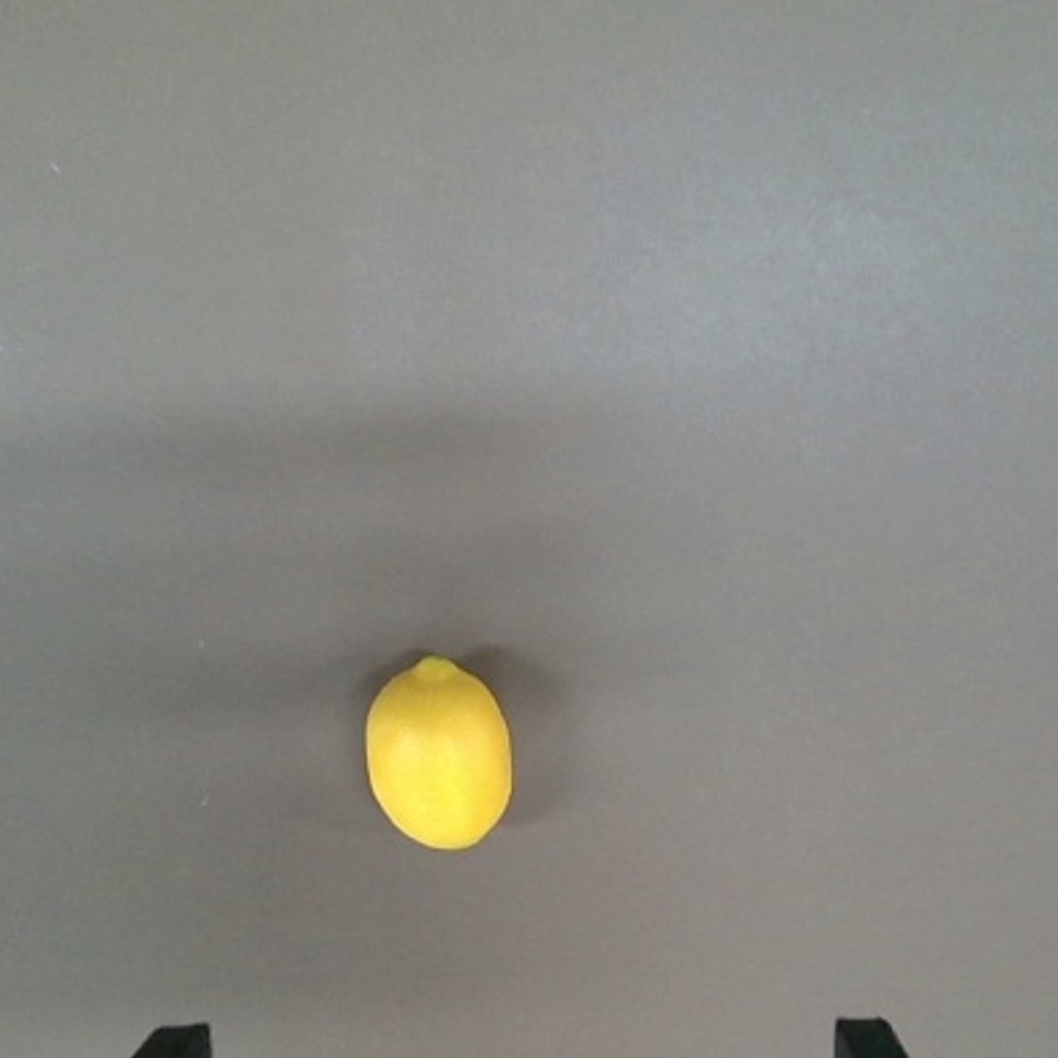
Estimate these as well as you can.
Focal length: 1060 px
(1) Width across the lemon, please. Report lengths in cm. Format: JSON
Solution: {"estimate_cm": 6.2}
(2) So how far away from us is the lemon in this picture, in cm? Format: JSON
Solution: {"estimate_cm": 45.7}
